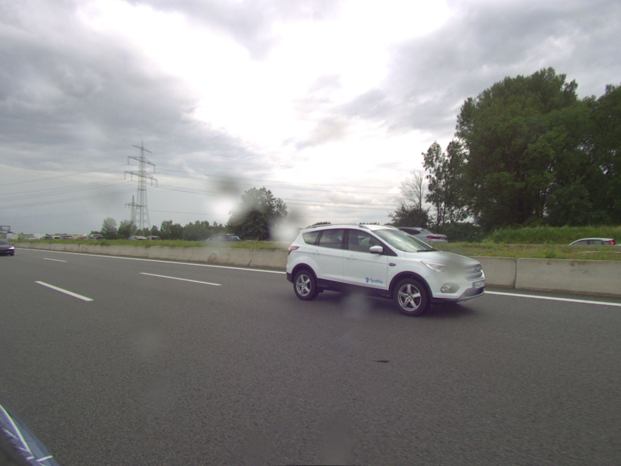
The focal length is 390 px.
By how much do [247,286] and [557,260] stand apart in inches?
313

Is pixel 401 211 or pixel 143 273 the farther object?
pixel 401 211

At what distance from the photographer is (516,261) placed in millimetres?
10303

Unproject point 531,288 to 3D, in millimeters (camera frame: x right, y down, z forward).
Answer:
(5702, 1384, 9825)

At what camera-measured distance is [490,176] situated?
63.2 meters

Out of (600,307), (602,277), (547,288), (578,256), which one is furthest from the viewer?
(578,256)

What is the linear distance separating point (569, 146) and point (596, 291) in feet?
228

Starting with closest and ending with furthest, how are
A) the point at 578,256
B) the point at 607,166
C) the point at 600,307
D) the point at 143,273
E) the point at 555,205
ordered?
1. the point at 600,307
2. the point at 578,256
3. the point at 143,273
4. the point at 607,166
5. the point at 555,205

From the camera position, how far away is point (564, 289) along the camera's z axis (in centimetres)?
928

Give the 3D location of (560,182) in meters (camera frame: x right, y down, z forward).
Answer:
(46.14, -9.11, 70.25)

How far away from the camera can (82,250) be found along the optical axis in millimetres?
38677

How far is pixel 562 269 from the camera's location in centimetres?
950

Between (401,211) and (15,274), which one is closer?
(15,274)

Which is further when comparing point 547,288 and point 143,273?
point 143,273

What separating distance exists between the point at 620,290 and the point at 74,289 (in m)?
14.1

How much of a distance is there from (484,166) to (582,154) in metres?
16.1

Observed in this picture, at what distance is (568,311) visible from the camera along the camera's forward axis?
7.07m

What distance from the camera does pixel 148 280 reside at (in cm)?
1353

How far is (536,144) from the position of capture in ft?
195

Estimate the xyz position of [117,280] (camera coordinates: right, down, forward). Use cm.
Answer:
(-666, 160, 1357)

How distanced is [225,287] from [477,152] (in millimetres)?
69569

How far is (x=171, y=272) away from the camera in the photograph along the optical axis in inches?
651

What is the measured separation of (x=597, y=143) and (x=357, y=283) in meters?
73.8
